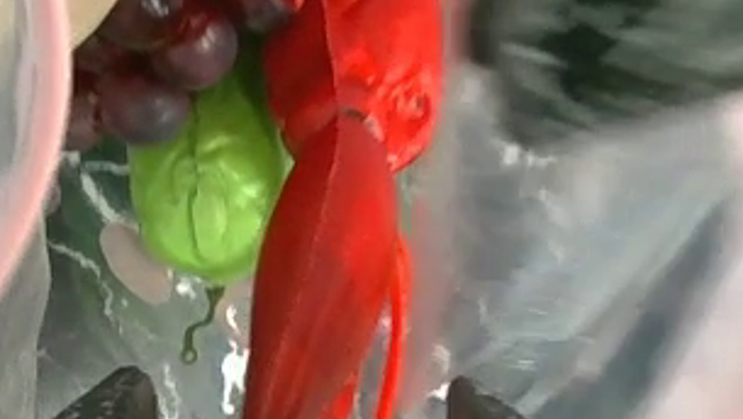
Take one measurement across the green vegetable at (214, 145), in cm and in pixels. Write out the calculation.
Real span ≈ 5.8 cm
Endpoints: (172, 266), (244, 59)
Span in pixels = √((244 − 172)² + (266 − 59)²) = 219 px
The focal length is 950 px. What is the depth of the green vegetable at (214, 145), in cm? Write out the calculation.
Distance from the camera = focal length × real span ÷ span in pixels = 950 × 5.8 ÷ 219 = 25.2 cm
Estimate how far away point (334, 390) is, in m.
0.157
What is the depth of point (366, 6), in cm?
18.7
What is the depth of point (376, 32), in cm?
18.6
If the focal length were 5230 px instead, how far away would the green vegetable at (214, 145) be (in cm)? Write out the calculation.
Distance from the camera = focal length × real span ÷ span in pixels = 5230 × 5.8 ÷ 219 = 138.5 cm
